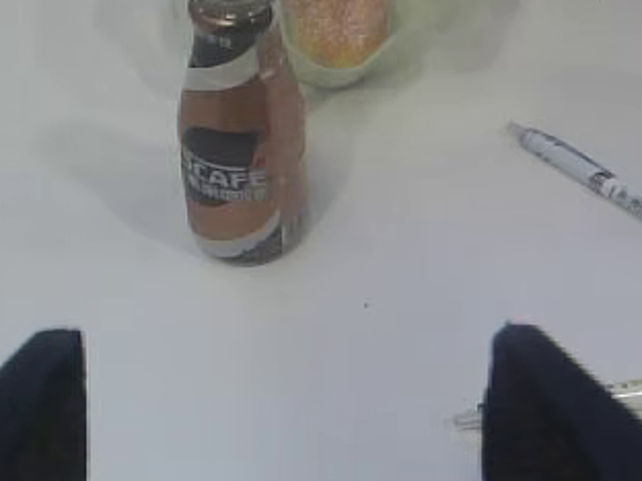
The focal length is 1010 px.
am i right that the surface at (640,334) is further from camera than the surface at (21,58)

no

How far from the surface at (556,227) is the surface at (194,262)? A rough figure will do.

approx. 0.18 metres

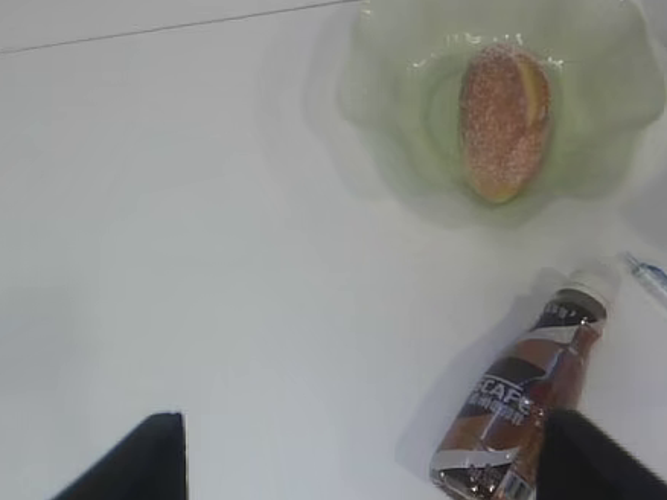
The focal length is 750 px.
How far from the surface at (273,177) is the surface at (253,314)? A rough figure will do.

approx. 0.11 metres

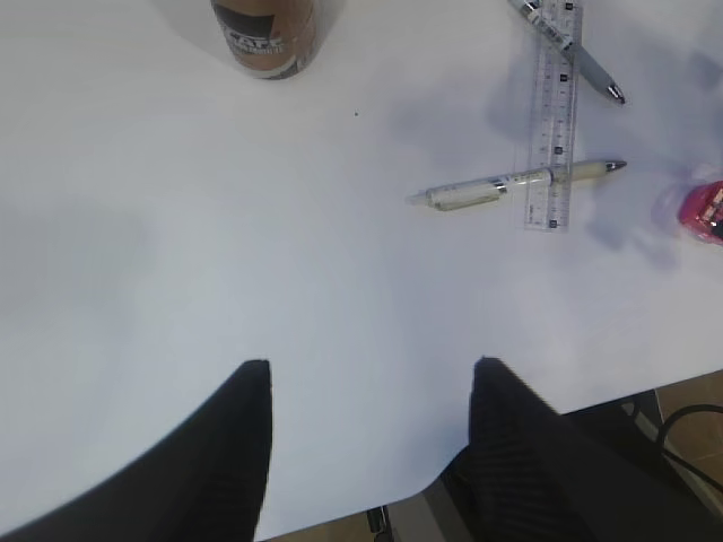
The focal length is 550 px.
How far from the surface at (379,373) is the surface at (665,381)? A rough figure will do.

approx. 0.19 metres

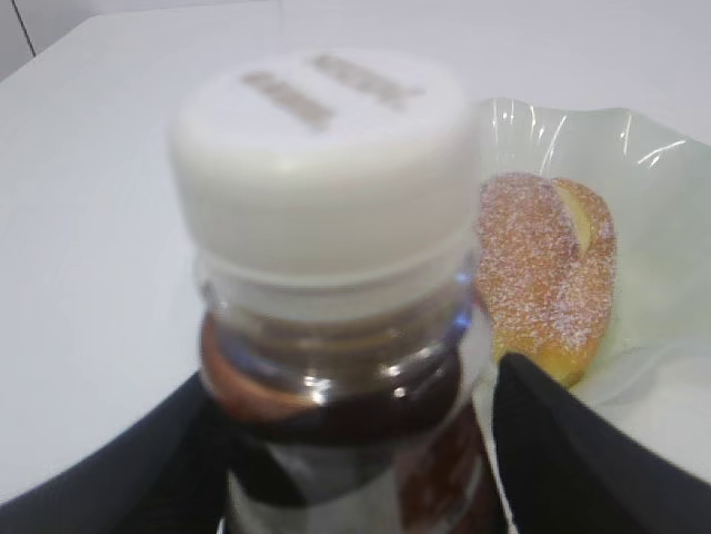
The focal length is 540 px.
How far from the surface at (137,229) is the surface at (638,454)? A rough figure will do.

approx. 0.33 metres

